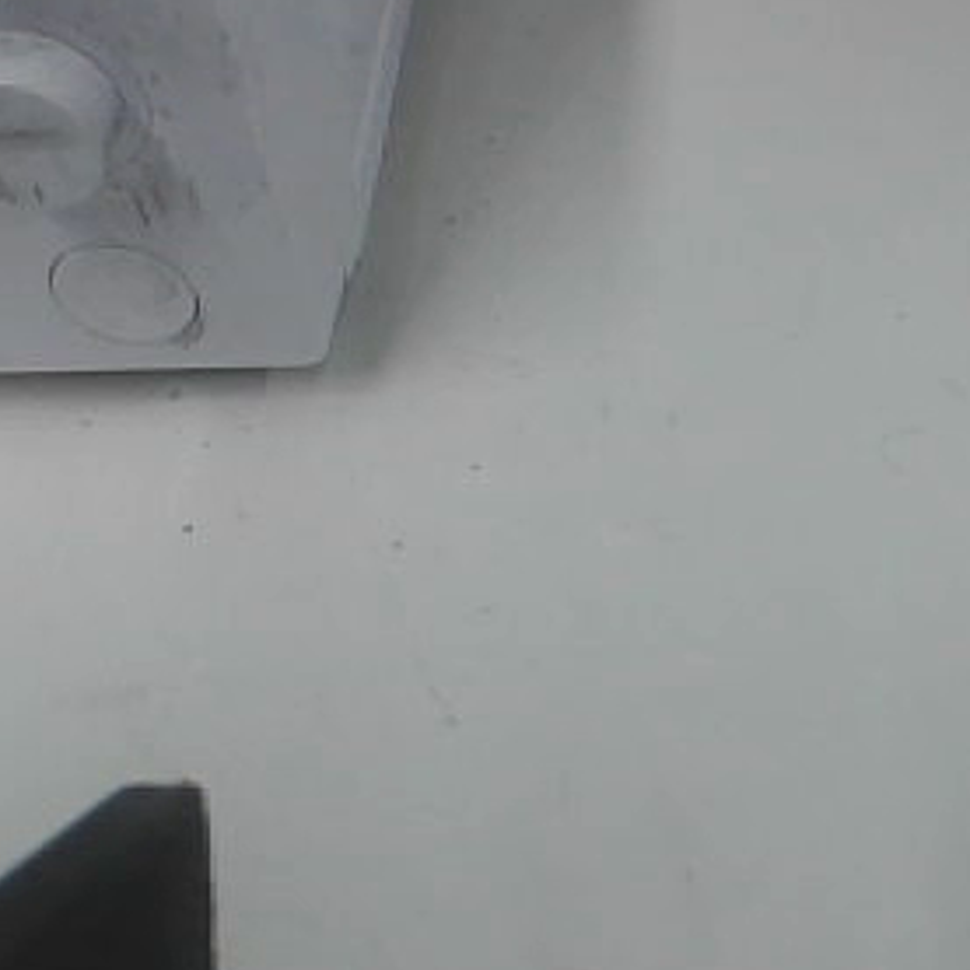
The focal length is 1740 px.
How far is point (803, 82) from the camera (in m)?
0.56
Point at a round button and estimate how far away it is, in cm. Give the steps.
Location: (127, 295)
Edges: (54, 295), (194, 295)
Apparent size = 194 - 54 = 140 px
Real size ≈ 3.5 cm
Depth = focal length · real size / apparent size = 1740 · 3.5 / 140 = 43.5 cm
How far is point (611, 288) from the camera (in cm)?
50.5
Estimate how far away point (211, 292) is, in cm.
44.3
